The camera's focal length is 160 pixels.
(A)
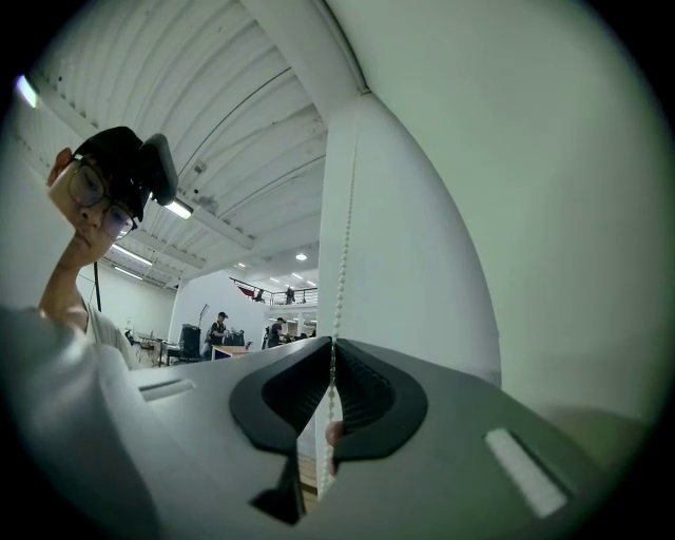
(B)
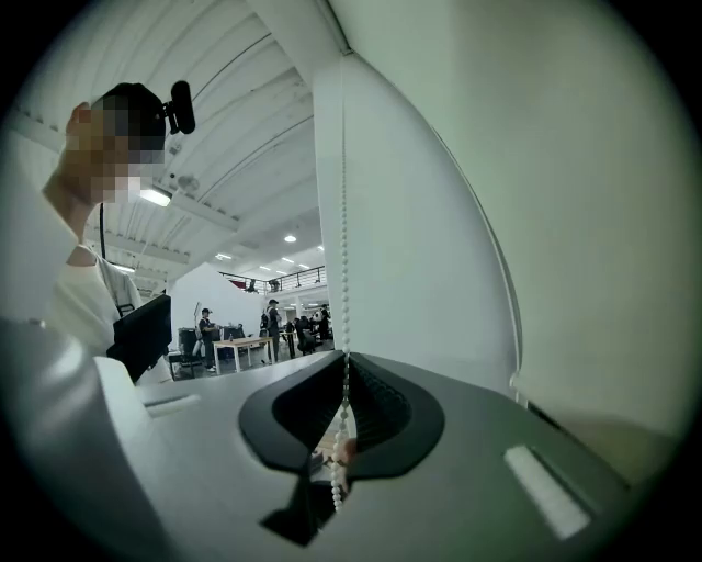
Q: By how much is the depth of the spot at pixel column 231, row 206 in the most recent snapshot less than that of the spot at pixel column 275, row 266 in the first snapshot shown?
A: 2.15 meters
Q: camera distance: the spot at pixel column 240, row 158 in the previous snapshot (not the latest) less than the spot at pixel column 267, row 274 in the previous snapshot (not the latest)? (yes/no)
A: Yes
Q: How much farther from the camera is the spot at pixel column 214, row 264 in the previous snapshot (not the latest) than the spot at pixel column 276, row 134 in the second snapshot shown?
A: 1.44 meters
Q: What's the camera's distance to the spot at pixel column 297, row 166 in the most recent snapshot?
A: Roughly 1.39 meters
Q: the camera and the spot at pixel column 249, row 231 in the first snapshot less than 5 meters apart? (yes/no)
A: Yes
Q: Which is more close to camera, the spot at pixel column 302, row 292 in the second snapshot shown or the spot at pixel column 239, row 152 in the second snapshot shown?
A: The spot at pixel column 239, row 152 in the second snapshot shown
